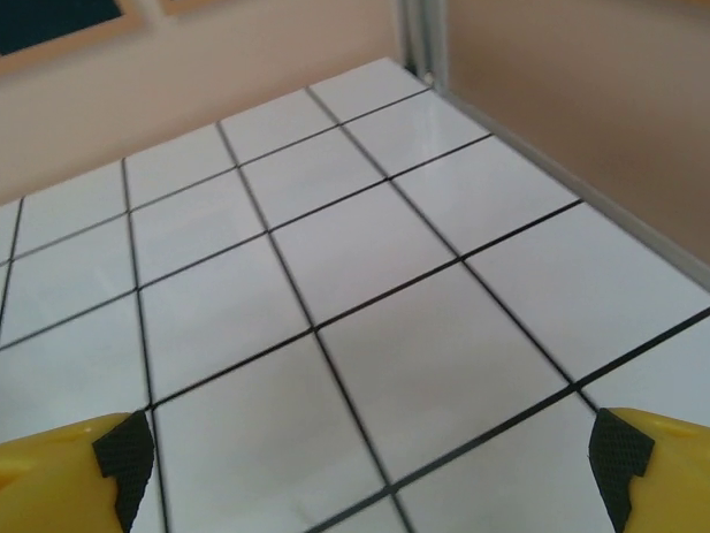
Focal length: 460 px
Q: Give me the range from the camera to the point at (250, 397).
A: Around 9.7 inches.
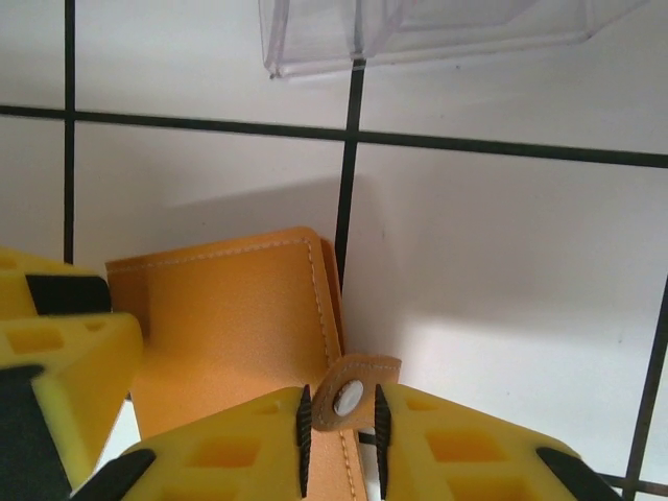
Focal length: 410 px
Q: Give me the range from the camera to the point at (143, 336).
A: Around 5.1 inches.
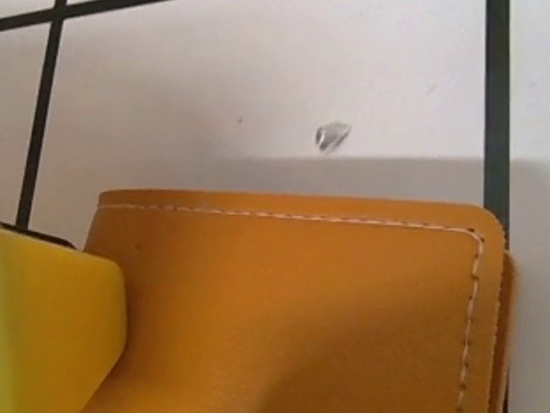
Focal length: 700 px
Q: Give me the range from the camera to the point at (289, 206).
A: Around 4.0 inches.
